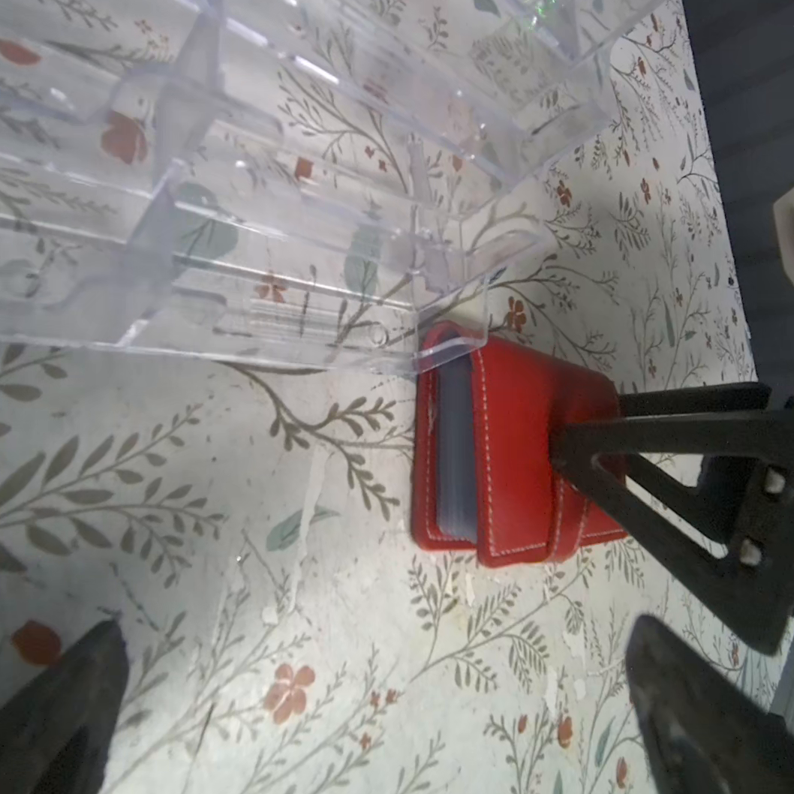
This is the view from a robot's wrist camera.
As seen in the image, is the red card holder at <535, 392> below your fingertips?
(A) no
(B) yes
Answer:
(A) no
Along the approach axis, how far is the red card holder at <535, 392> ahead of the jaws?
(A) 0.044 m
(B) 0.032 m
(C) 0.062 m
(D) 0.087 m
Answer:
(D) 0.087 m
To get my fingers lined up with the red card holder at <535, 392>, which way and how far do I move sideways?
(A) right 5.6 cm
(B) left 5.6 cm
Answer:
(A) right 5.6 cm
